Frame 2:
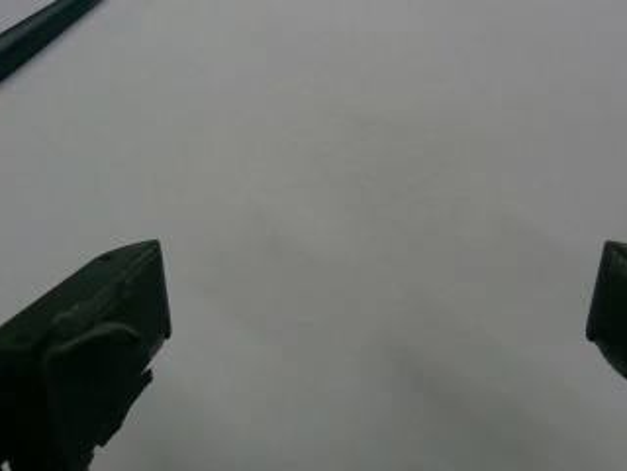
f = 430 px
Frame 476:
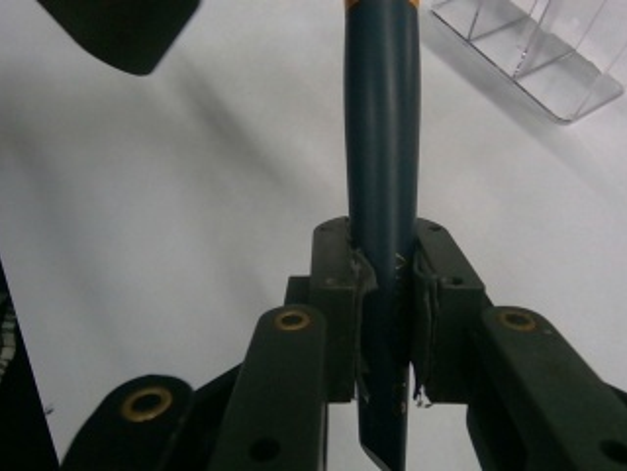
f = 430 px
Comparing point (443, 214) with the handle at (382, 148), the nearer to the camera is the handle at (382, 148).
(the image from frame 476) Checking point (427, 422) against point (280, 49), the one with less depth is point (427, 422).
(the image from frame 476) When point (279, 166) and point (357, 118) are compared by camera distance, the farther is point (279, 166).
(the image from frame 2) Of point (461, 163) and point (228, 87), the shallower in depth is point (461, 163).
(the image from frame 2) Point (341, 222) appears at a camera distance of 0.19 meters.
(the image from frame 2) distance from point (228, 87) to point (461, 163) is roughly 0.13 meters
